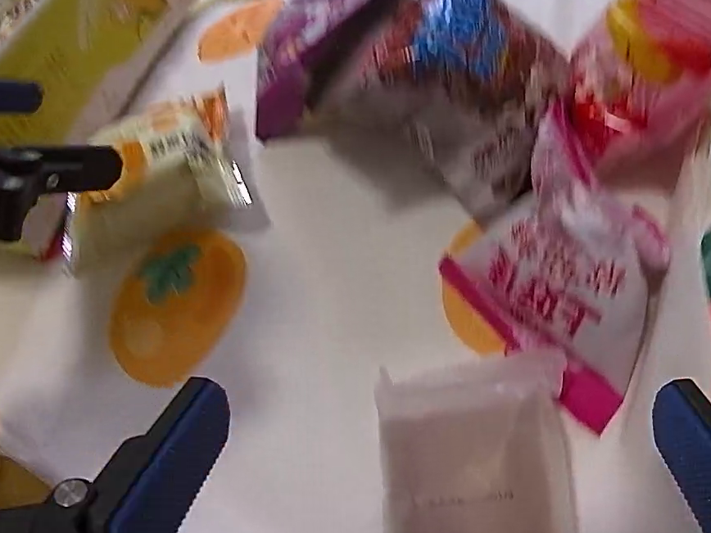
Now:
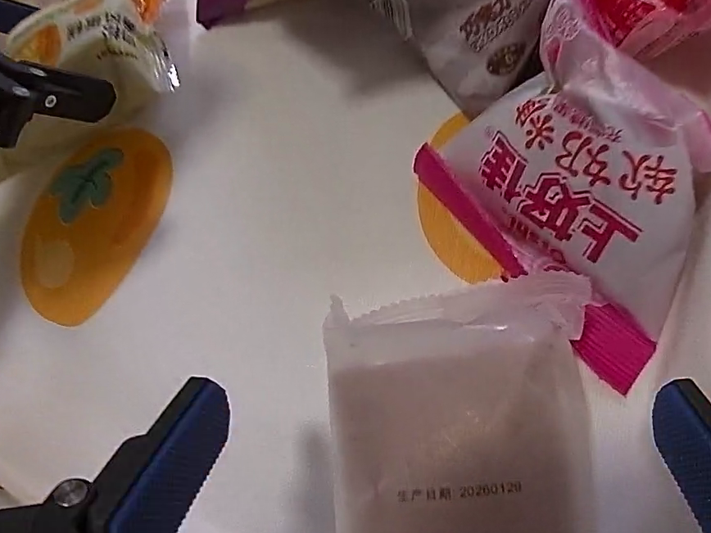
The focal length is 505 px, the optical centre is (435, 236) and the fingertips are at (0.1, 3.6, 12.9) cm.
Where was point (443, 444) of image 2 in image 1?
[461, 469]
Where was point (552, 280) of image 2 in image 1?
[539, 353]
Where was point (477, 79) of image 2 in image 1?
[485, 199]
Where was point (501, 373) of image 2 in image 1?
[502, 420]
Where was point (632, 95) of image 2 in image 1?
[593, 217]
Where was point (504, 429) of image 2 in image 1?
[504, 458]
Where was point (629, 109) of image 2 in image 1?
[590, 228]
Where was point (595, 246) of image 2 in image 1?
[571, 328]
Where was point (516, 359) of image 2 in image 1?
[512, 410]
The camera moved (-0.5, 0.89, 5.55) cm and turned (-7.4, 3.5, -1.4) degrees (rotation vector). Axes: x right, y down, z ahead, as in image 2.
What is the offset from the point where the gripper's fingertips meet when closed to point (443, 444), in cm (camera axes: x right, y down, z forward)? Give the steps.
Same point in image 1: (461, 469)
Lens distortion: too large to triangulate
Depth ≈ 11.2 cm
Right of the camera ≈ 0.2 cm
Down from the camera ≈ 4.9 cm
From the fingertips = (right, down, depth) - fingertips = (0.2, 4.9, 11.2) - (0.1, 3.6, 12.9) = (0.1, 1.3, -1.7) cm
Between the fingers? yes
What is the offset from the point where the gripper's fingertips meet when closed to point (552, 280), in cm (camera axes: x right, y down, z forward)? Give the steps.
Same point in image 1: (539, 353)
Lens distortion: small
Without the rotation = (539, 353) rotated by (7.4, -3.5, 1.4) degrees = (503, 287)
Parallax in x = 503 - 552 = -49 px
Pixels from centre = 503 - 435 = 68 px
Depth = (focal length × move right - pixels from centre × move ahead) / parallax = (505 × (-0.5) - 68 × 5.55) / (-49) = (-252.5 - 377.4) / (-49) = -629.9 / (-49) = 12.9 cm
Right of the camera = (x - centre x) × depth / focal length = (552 - 435) × 12.9 / 505 = 3.0 cm
Down from the camera = (y - centre y) × depth / focal length = (280 - 236) × 12.9 / 505 = 1.1 cm
From the fingertips = (right, down, depth) - fingertips = (3.0, 1.1, 12.9) - (0.1, 3.6, 12.9) = (2.9, -2.5, 0.0) cm
Between the fingers? no
